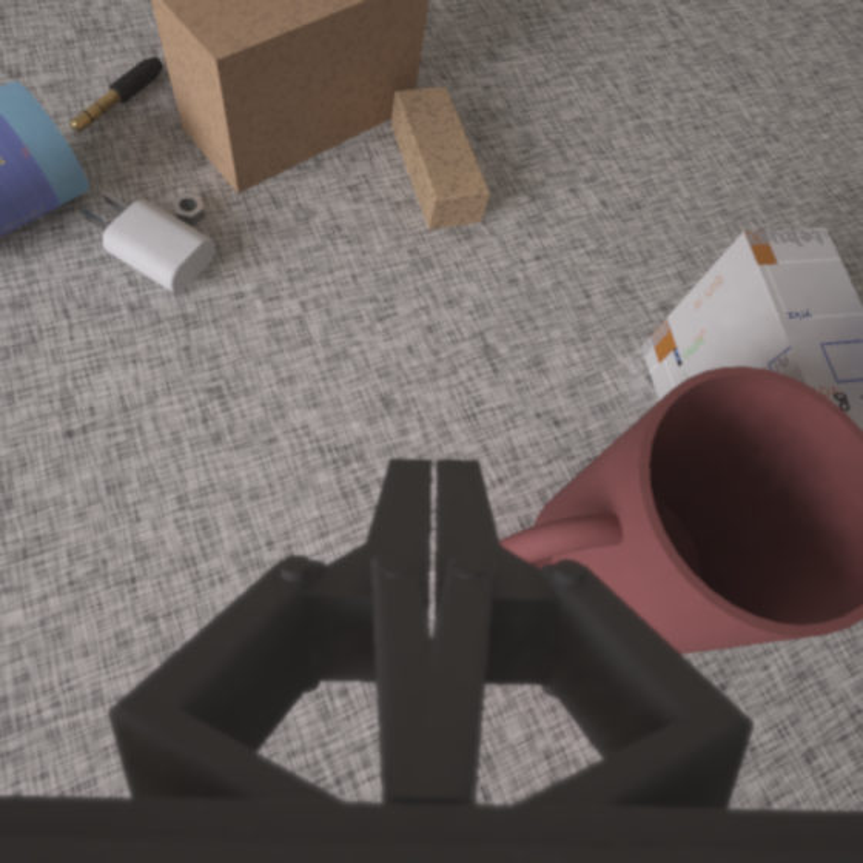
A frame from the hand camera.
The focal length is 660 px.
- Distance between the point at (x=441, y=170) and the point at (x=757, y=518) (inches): 8.5 inches
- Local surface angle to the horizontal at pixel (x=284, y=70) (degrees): 90°
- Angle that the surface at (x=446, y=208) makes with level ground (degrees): 90°
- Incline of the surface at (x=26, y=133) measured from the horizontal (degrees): 34°
